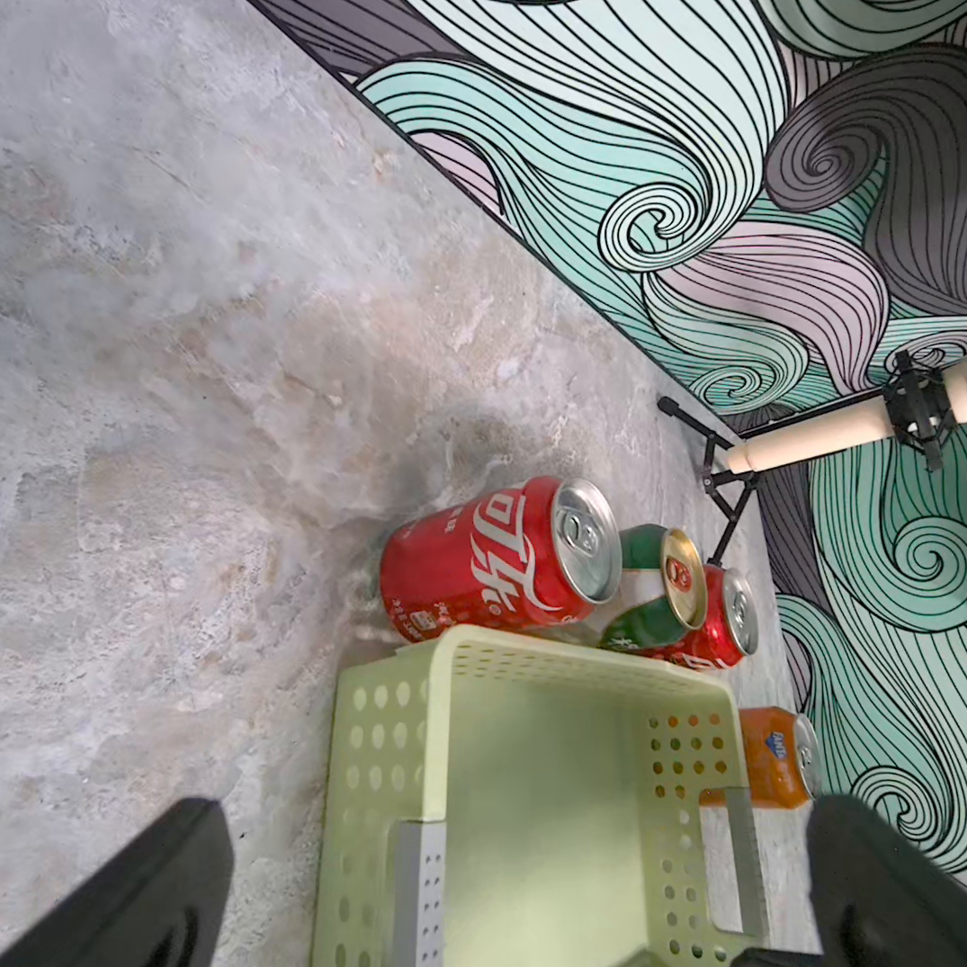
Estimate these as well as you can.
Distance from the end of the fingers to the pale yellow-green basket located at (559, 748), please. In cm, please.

31.7 centimetres.

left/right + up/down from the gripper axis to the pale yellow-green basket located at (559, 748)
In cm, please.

Right 2.8 centimetres / down 23.2 centimetres.

